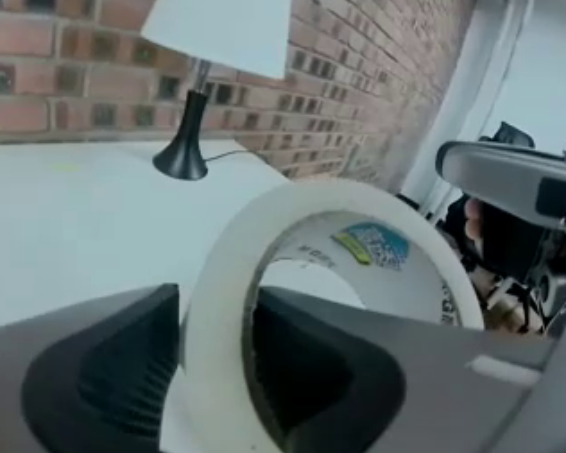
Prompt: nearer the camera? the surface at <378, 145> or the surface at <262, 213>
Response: the surface at <262, 213>

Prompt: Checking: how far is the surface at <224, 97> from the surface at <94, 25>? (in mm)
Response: Around 308 millimetres, point to point.

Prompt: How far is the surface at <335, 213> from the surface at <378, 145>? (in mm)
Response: It comes to 1570 millimetres.

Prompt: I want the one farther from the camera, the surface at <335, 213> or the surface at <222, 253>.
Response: The surface at <335, 213> is further away.

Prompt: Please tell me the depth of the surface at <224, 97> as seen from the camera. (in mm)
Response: That's 518 millimetres.

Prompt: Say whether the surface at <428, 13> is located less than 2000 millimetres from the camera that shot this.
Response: Yes.

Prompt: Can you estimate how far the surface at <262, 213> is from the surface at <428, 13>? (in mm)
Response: About 1656 millimetres apart.

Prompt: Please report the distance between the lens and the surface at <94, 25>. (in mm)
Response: The camera is 244 millimetres from the surface at <94, 25>.

